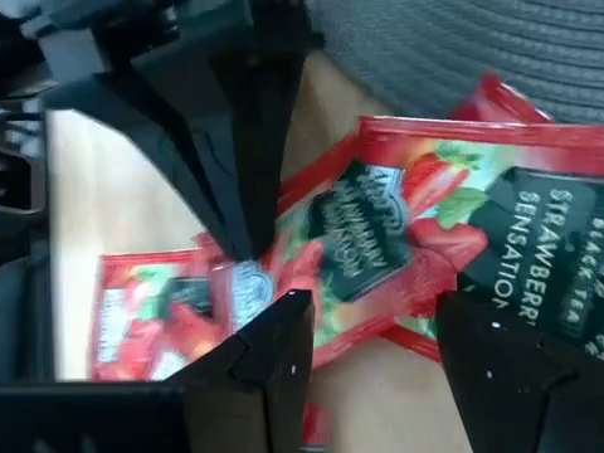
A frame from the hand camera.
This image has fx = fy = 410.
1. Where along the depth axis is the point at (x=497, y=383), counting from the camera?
2.8 in.
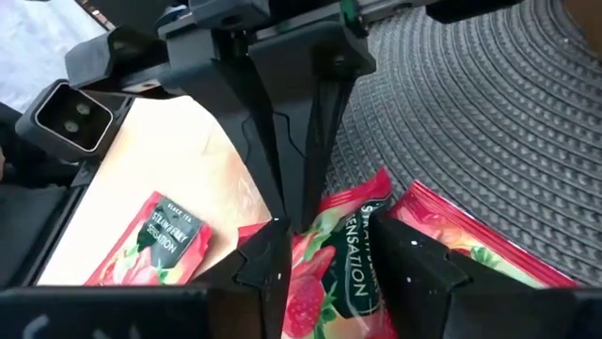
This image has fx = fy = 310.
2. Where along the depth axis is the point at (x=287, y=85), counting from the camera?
4.5 in.
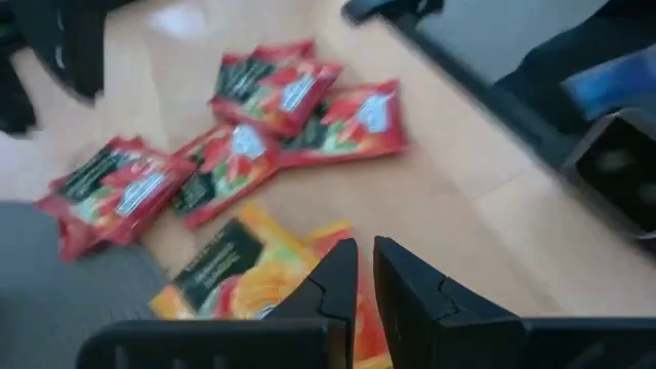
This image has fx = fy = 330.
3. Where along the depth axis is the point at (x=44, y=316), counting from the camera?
7.1 in.
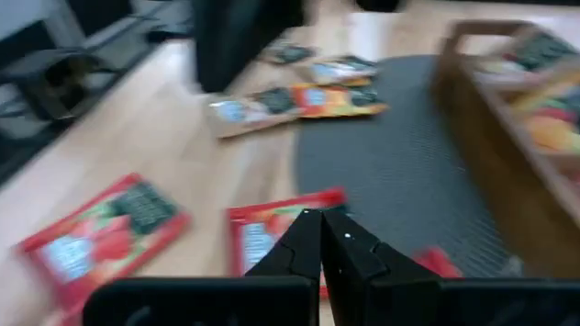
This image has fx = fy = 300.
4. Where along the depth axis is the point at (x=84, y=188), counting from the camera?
8.1 in.
